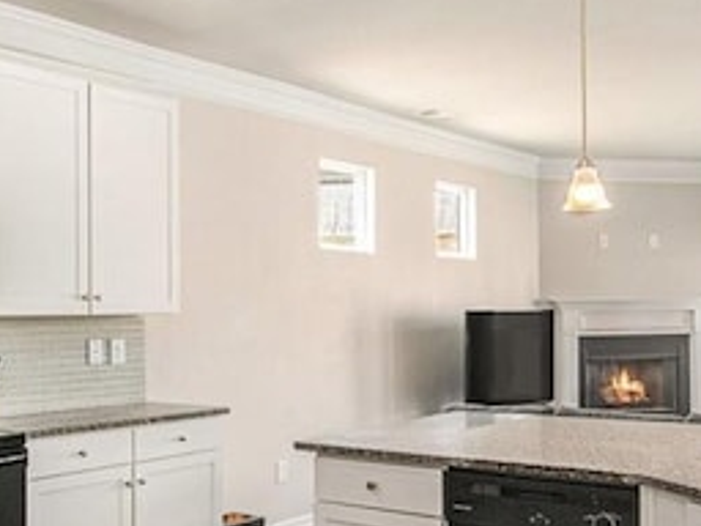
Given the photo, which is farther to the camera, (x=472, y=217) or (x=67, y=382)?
(x=472, y=217)

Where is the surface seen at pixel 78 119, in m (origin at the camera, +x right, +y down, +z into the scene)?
(-1.16, -0.61, 4.30)

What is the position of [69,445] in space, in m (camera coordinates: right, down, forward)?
(-1.11, 0.73, 3.85)

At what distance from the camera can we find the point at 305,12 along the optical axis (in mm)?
4338

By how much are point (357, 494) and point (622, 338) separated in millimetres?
5515

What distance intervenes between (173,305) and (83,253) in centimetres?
55

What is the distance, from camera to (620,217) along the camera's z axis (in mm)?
8368

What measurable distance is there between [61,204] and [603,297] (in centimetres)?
527

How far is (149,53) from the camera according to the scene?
496cm

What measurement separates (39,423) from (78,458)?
224mm

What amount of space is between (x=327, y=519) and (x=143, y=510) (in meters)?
1.24

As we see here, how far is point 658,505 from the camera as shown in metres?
2.49

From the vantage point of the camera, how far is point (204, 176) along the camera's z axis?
5292 millimetres

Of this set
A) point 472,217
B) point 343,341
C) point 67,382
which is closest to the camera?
point 67,382

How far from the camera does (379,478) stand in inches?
120

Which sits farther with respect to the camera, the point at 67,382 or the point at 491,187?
the point at 491,187

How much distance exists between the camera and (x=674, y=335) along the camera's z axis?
8.16 m

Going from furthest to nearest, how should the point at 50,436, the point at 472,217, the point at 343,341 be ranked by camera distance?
the point at 472,217 > the point at 343,341 > the point at 50,436

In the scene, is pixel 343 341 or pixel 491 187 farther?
pixel 491 187

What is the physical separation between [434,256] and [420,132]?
0.89 metres

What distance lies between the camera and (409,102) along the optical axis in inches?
242

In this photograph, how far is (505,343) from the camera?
7.16m

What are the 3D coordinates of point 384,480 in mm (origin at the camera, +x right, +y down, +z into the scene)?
(110, 694, 3046)
